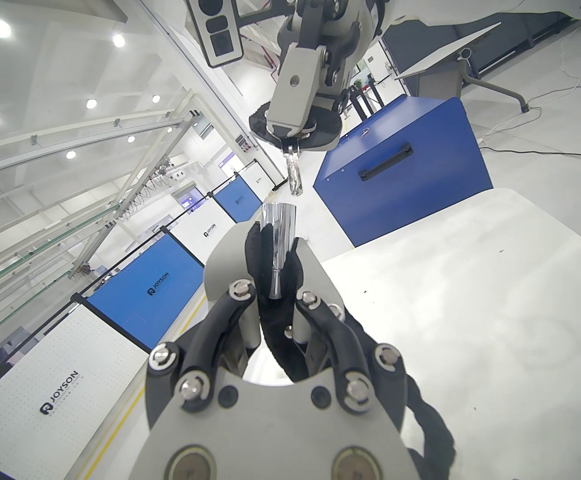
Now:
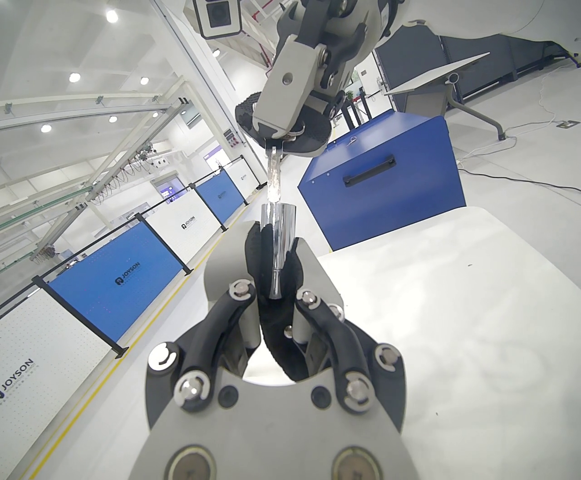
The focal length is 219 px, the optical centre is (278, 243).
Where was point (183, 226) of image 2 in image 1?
[205, 234]
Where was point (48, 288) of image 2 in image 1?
[87, 304]
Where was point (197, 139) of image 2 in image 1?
[211, 148]
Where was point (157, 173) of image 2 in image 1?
[176, 186]
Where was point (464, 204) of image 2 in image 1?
[490, 186]
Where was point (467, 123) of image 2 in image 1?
[486, 98]
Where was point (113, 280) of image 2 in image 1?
[145, 291]
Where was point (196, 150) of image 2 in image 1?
[211, 159]
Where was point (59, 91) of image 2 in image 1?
[79, 118]
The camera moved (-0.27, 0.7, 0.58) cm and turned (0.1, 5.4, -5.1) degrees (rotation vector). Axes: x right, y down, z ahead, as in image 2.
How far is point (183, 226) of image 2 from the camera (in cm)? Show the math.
In image 1: (205, 234)
Lens distortion: small
Without the rotation = (205, 234) rotated by (-0.1, -5.4, 5.1) degrees = (182, 226)
Parallax in x = 182 - 183 = -1 px, too small to triangulate
Estimated depth ~ 378.2 cm
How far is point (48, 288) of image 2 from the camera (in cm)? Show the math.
In image 1: (87, 304)
Lens distortion: too large to triangulate
Estimated depth ~ 210.4 cm
